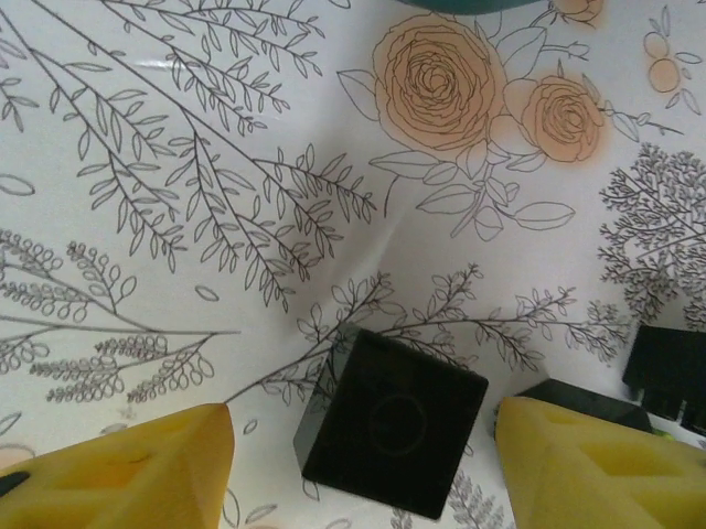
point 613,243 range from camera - 13.1 centimeters
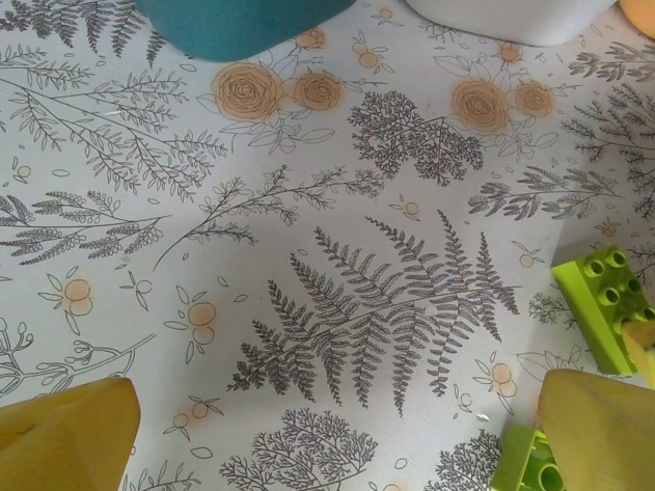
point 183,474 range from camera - 17.3 centimeters
